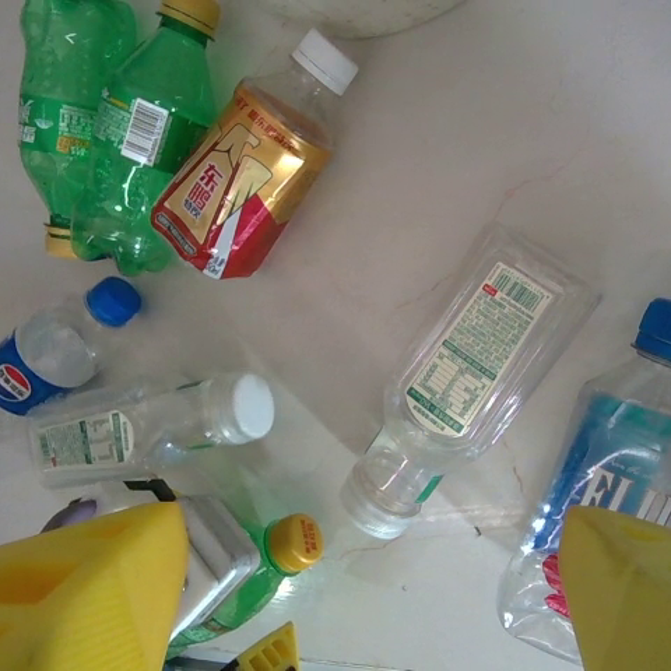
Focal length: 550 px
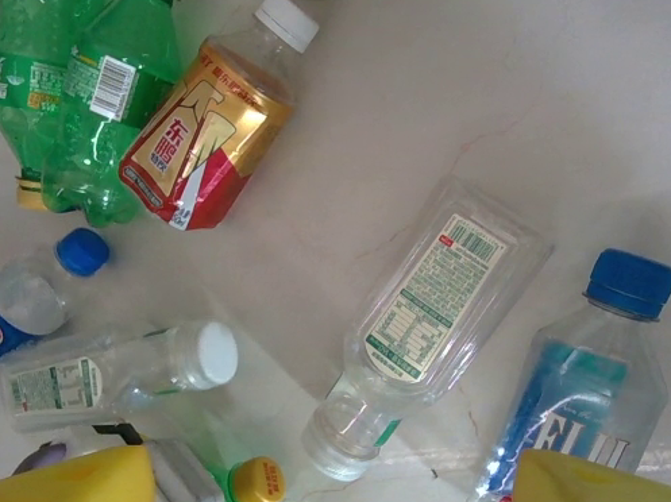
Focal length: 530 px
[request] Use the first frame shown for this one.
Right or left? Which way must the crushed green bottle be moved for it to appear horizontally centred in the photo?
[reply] right
